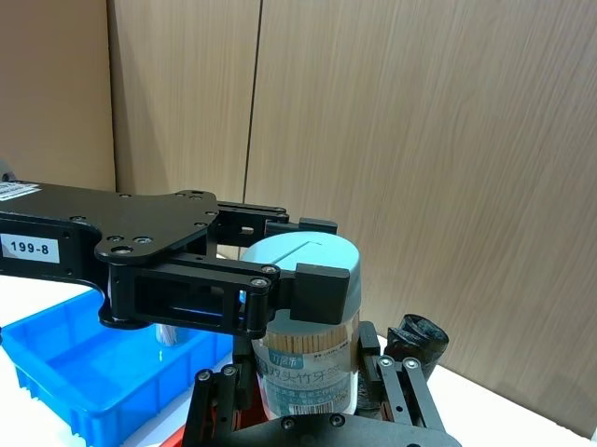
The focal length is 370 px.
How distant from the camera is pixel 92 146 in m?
0.827

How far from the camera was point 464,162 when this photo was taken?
18.34 inches

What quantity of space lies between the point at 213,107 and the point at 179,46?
137mm

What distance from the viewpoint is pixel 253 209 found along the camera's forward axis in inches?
7.30

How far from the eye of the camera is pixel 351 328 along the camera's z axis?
0.134 metres

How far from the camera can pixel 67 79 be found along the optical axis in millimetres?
739

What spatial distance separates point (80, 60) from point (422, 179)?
72.0cm

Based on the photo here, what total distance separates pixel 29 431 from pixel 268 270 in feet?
1.352

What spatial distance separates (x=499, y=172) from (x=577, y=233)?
10.8 cm

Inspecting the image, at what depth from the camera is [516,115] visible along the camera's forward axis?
1.384ft

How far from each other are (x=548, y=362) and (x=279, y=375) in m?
0.485

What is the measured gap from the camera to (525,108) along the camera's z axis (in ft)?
1.361

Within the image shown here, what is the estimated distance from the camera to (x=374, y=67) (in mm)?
501

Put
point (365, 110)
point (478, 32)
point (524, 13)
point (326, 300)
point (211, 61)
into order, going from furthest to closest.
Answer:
point (211, 61)
point (365, 110)
point (478, 32)
point (524, 13)
point (326, 300)

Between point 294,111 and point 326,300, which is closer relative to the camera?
point 326,300

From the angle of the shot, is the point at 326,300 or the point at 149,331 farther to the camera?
the point at 149,331

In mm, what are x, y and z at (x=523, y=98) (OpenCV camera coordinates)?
(258, -143, 414)

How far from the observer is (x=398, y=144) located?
50.8 centimetres

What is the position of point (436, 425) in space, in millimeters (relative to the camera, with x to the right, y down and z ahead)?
(44, 64, 116)

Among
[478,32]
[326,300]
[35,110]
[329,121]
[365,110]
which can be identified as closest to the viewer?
[326,300]

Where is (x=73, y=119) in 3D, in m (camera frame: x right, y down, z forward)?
(-0.476, -0.222, 0.774)

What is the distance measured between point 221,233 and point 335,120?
41.5cm

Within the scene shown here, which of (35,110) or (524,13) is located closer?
(524,13)
